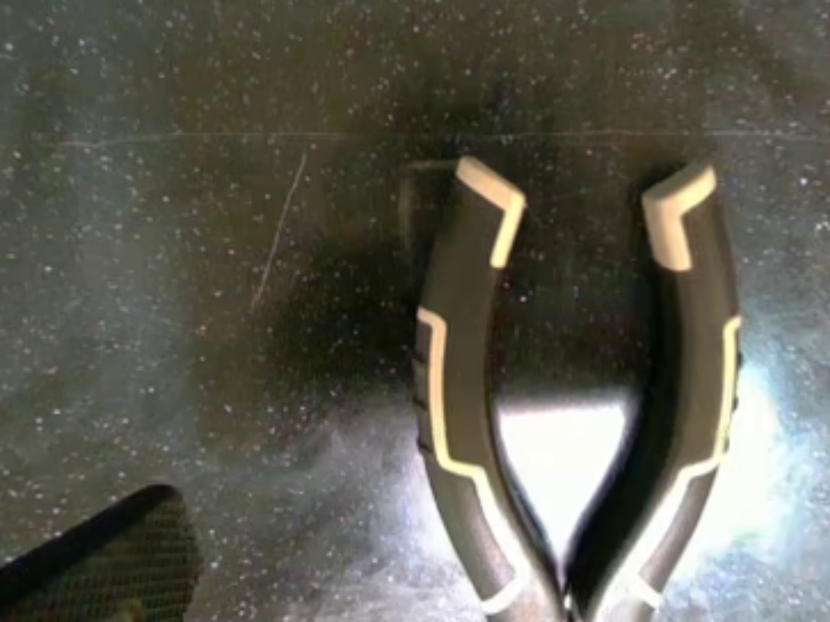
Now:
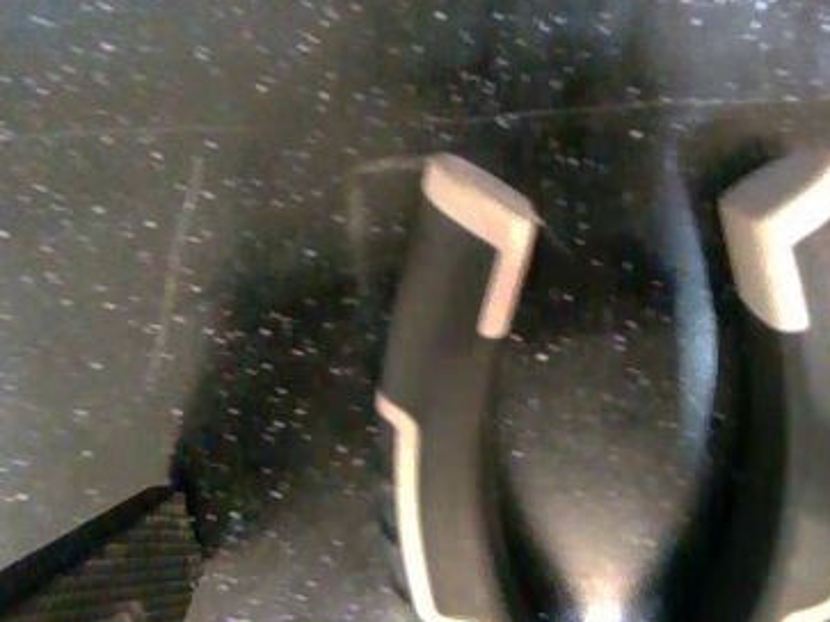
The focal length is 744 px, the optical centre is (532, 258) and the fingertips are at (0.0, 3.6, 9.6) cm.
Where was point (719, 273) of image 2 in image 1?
[640, 244]
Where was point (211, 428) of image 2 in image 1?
[292, 342]
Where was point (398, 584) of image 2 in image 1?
[423, 441]
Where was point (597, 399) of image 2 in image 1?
[559, 330]
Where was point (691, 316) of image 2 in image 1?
[623, 274]
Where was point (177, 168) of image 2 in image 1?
[289, 160]
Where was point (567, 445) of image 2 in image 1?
[538, 363]
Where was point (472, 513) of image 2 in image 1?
[478, 390]
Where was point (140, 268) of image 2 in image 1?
[256, 227]
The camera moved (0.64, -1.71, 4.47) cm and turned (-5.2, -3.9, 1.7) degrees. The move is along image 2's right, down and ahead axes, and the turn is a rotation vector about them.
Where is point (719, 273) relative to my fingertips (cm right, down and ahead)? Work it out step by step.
In image 1: (640, 244)
Lens distortion: small
With the camera's turn undone = (640, 244) rotated by (5.2, 3.9, -1.7) degrees = (692, 172)
Shift in y = 172 − 273 = -101 px
Pixels from centre = 172 − 258 = -86 px
Depth = (focal length × move down − pixels from centre × move ahead) / shift = (744 × (-1.71) − (-86) × 4.47) / (-101) = (-1272.24 − (-384.42)) / (-101) = -887.82 / (-101) = 8.8 cm
Right of the camera = (x − centre x) × depth / focal length = (719 − 532) × 8.8 / 744 = 2.2 cm
Down from the camera = (y − centre y) × depth / focal length = (273 − 258) × 8.8 / 744 = 0.2 cm
Offset = (right, down, depth) − fingertips = (2.2, 0.2, 8.8) − (0.0, 3.6, 9.6) = (2.2, -3.4, -0.8) cm
Would the fingertips close on that exact spot? no
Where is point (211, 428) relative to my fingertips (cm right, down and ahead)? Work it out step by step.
In image 1: (292, 342)
Lens distortion: small
With the camera's turn undone = (292, 342) rotated by (5.2, 3.9, -1.7) degrees = (350, 279)
Shift in y = 279 − 428 = -149 px
Pixels from centre = 279 − 258 = 21 px
Depth = (focal length × move down − pixels from centre × move ahead) / shift = (744 × (-1.71) − 21 × 4.47) / (-149) = (-1272.24 − 93.87) / (-149) = -1366.11 / (-149) = 9.2 cm
Right of the camera = (x − centre x) × depth / focal length = (211 − 532) × 9.2 / 744 = -4.0 cm
Down from the camera = (y − centre y) × depth / focal length = (428 − 258) × 9.2 / 744 = 2.1 cm
Offset = (right, down, depth) − fingertips = (-4.0, 2.1, 9.2) − (0.0, 3.6, 9.6) = (-4.0, -1.5, -0.4) cm
Would the fingertips close on that exact spot? maybe
